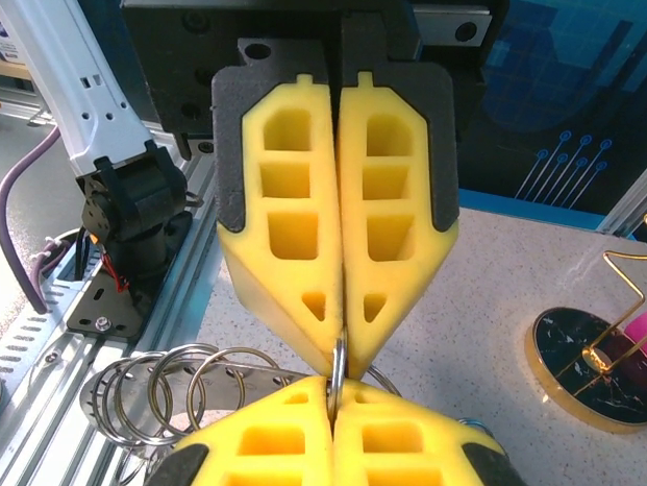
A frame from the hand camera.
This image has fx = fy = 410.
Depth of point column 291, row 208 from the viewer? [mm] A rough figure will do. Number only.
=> 86
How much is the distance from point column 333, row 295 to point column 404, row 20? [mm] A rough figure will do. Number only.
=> 69
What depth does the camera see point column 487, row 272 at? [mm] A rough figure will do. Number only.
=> 578
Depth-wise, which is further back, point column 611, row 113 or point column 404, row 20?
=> point column 611, row 113
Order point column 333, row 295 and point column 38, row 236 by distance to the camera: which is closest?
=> point column 333, row 295
